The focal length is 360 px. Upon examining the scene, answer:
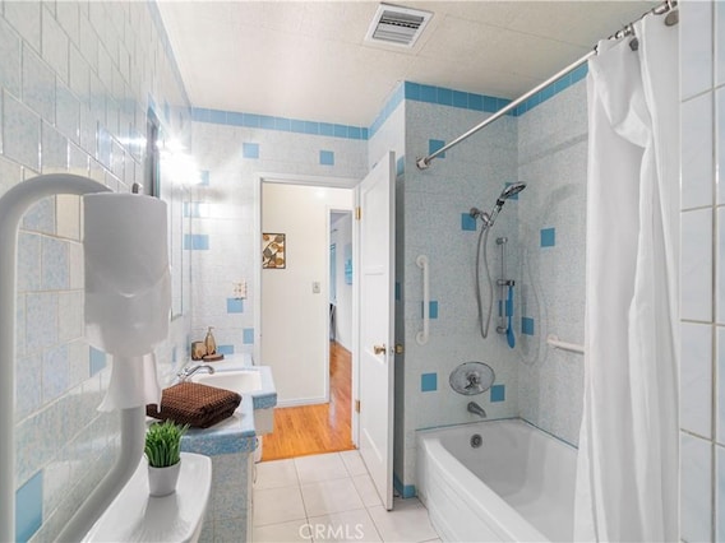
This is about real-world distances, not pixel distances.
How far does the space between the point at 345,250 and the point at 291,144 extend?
3746 mm

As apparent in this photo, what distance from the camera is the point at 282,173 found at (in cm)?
261

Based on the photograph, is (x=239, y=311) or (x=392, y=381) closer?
(x=392, y=381)

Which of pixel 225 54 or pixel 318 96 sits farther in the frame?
pixel 318 96

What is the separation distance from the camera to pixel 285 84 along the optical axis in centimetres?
218

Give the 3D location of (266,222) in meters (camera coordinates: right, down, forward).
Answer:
(-0.92, -0.47, 3.49)

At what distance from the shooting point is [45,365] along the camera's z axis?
709 millimetres

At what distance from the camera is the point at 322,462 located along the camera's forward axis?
2480 millimetres

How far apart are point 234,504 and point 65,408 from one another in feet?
2.17

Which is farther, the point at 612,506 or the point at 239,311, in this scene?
the point at 239,311

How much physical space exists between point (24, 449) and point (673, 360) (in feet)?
4.19

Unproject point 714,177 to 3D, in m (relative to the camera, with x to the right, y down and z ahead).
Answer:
(0.48, -0.13, 0.49)

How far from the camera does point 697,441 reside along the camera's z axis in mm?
506

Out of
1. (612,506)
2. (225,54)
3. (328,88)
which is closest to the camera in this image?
(612,506)

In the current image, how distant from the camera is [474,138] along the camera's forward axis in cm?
221

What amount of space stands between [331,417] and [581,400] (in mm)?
2074

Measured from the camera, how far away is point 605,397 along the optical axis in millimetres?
870

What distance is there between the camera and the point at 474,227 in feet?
7.23

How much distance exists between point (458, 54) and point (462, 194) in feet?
2.41

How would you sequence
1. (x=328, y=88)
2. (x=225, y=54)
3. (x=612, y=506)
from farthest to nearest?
(x=328, y=88)
(x=225, y=54)
(x=612, y=506)

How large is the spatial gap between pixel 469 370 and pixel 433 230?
34.1 inches

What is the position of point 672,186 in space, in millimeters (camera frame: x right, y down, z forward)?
(671, -184, 787)

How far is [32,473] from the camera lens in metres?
0.66
